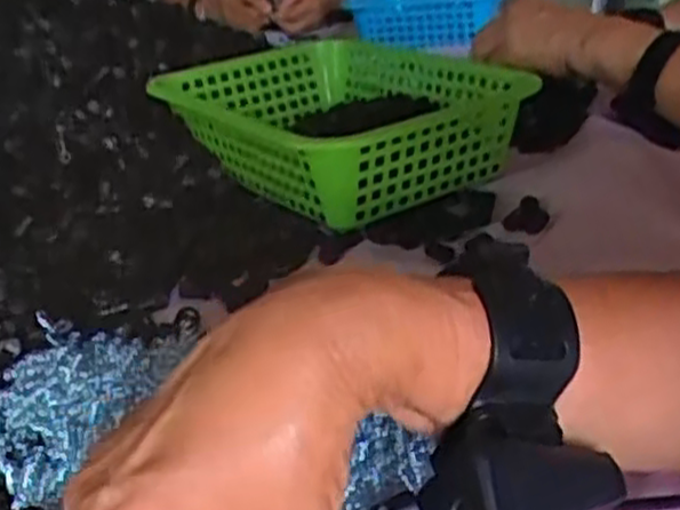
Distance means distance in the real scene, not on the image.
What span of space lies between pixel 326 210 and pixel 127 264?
138mm

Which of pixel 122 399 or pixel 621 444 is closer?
pixel 621 444

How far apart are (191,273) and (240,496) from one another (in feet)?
1.10

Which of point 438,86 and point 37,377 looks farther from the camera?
point 438,86

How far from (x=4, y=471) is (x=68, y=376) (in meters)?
0.05

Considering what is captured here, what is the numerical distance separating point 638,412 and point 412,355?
106mm

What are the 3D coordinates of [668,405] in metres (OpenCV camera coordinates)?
(0.118, 0.054, 0.311)

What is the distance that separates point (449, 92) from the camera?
2.298 ft

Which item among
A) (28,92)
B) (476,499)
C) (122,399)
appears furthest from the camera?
(28,92)

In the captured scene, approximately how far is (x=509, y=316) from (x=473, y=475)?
2.12 inches

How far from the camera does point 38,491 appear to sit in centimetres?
35.9

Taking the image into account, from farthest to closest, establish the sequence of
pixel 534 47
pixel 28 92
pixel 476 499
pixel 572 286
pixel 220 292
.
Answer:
pixel 534 47, pixel 28 92, pixel 220 292, pixel 572 286, pixel 476 499

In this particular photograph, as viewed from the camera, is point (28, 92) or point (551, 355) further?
point (28, 92)

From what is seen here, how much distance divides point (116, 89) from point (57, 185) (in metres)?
0.13

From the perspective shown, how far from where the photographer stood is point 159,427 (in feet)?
0.81

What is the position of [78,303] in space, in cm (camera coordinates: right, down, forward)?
(-15.7, 2.9, 52.0)

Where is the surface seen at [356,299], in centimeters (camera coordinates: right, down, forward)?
(0.5, 1.3, 25.6)

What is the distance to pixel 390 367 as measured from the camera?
249mm

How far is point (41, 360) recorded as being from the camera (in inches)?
16.71

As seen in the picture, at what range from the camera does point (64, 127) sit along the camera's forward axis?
0.65 metres

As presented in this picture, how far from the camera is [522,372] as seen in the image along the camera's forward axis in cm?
28.2

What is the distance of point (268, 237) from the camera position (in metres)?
0.59

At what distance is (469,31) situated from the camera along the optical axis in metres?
1.04
